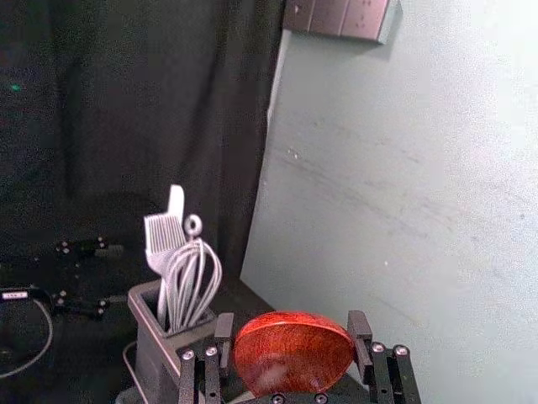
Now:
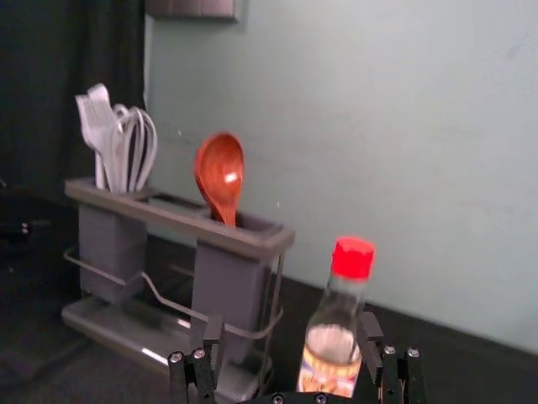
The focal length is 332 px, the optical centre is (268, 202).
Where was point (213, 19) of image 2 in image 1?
[354, 40]
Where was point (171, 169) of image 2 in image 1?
[281, 192]
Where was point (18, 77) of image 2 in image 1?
[155, 96]
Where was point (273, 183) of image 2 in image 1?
[386, 240]
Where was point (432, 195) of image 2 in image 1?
out of view
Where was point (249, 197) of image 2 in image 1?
[355, 245]
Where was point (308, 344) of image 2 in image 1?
out of view
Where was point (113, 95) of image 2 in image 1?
[237, 112]
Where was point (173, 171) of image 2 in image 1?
[283, 194]
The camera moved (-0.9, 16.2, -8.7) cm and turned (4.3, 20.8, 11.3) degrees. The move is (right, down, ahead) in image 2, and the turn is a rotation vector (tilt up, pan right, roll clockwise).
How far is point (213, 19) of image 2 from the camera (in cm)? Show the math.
In image 1: (354, 40)
Lens distortion: small
Without the rotation = (354, 40) rotated by (-4.3, -20.8, -11.3) degrees = (202, 70)
Shift in y = 70 - 19 = 51 px
Pixels from centre = 70 - 202 = -132 px
Depth = (focal length × move down - pixels from centre × move ahead) / shift = (332 × 16.2 - (-132) × (-8.7)) / 51 = (5378.4 - 1148.4) / 51 = 4230 / 51 = 82.9 cm
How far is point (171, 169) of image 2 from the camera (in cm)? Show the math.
In image 1: (281, 192)
Lens distortion: small
Without the rotation = (281, 192) rotated by (-4.3, -20.8, -11.3) degrees = (157, 227)
Shift in y = 227 - 169 = 58 px
Pixels from centre = 227 - 202 = 25 px
Depth = (focal length × move down - pixels from centre × move ahead) / shift = (332 × 16.2 - 25 × (-8.7)) / 58 = (5378.4 - (-217.5)) / 58 = 5595.9 / 58 = 96.5 cm
